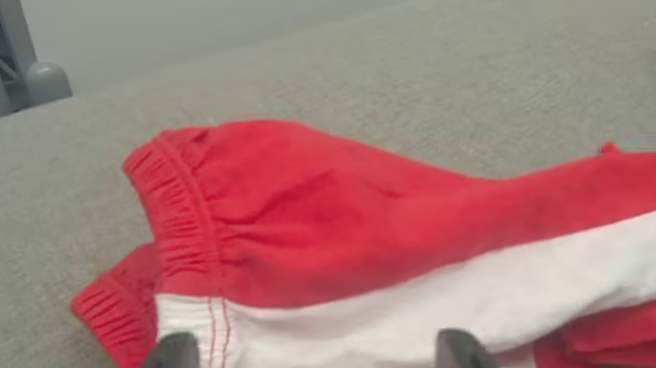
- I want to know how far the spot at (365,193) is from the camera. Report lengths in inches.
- ~6.3 in
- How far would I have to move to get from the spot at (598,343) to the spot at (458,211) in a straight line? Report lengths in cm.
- ~6.6 cm
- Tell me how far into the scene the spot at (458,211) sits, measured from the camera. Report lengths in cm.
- ~16.6 cm
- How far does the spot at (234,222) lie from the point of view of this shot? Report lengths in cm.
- ~15.2 cm
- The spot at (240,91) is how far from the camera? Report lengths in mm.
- ~352 mm
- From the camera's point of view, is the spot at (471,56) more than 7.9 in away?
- yep
